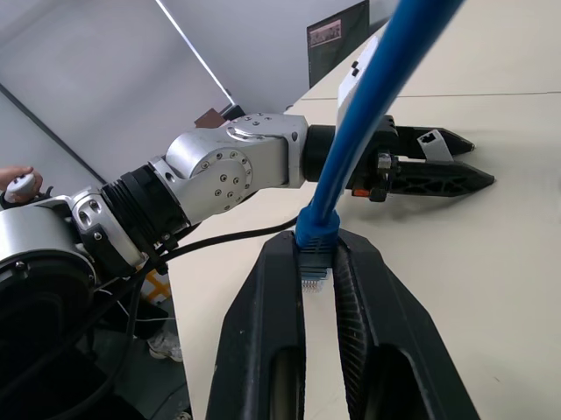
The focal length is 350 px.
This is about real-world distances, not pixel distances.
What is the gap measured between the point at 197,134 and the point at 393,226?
17.8 cm

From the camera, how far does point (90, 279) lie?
22.9 centimetres

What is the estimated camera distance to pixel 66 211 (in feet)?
0.80

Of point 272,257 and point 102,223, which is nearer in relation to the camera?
point 272,257

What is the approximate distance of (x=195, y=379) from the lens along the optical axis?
0.32 m

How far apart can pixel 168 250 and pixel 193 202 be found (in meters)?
0.05

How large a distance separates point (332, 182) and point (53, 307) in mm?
211

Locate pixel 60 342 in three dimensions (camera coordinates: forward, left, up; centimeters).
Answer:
(22.9, 14.3, -8.7)

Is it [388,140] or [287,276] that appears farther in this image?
[388,140]

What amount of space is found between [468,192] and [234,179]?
0.18 meters

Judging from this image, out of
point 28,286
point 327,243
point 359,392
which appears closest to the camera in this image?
point 359,392

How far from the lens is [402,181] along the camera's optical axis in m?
0.27

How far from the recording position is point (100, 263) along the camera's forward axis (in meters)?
0.24

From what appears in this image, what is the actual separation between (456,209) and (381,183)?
65 mm

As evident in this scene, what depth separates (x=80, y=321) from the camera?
239 mm

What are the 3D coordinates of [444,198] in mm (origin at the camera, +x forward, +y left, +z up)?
(286, -140, 12)

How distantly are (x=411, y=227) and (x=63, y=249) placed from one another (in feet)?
0.84

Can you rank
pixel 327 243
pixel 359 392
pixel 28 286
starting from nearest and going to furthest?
1. pixel 359 392
2. pixel 327 243
3. pixel 28 286

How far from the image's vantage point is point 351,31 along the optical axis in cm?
90.3

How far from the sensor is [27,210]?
0.23 metres

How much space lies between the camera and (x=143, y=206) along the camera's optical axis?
236 mm

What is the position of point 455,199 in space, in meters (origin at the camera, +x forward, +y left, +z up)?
(0.279, -0.146, 0.011)
